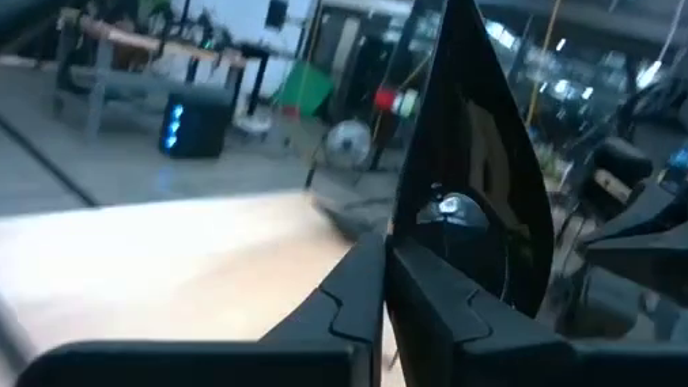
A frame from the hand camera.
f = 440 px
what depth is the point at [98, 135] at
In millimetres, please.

3426mm.

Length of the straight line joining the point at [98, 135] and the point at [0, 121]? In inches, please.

24.3in.

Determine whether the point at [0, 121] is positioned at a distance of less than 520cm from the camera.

Yes.

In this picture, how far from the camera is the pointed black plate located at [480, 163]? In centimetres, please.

12.2cm.

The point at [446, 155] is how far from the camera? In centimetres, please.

11.7cm.

